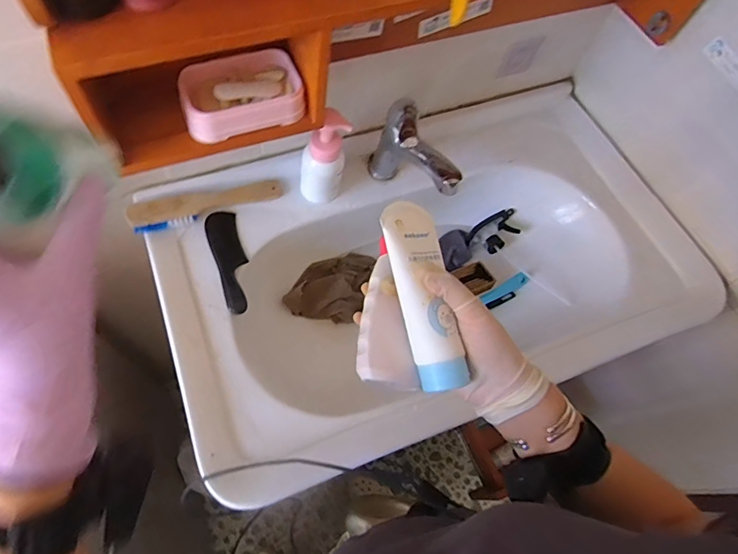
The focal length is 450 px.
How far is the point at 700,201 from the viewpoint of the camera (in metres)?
0.767

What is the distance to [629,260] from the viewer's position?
797 millimetres

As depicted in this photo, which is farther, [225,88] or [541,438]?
[225,88]

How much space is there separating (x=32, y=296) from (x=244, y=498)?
0.387 m

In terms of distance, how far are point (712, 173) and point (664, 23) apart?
234 mm

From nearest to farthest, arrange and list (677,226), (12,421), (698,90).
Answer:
1. (12,421)
2. (698,90)
3. (677,226)

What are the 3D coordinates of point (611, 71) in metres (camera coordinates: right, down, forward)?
(0.405, -0.348, 0.810)

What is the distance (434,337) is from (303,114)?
319 mm

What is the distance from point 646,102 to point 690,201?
174 mm

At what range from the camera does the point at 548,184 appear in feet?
2.752

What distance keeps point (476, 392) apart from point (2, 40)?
1.819ft

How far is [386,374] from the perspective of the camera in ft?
1.174

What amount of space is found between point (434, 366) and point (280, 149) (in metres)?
0.479

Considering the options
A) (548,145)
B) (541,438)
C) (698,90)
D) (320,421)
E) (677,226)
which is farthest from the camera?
(548,145)

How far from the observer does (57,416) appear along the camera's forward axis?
0.223 m

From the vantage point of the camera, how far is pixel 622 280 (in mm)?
792

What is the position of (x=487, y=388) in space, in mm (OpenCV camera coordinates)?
(90, 86, 360)

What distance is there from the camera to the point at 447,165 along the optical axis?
61.5cm

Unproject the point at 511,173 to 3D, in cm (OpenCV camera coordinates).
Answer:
(25.4, -18.8, 85.1)

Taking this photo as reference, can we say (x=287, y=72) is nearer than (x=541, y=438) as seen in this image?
No

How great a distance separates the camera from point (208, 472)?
1.706ft

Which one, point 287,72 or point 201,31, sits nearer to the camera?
point 201,31

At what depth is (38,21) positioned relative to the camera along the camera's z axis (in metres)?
0.336
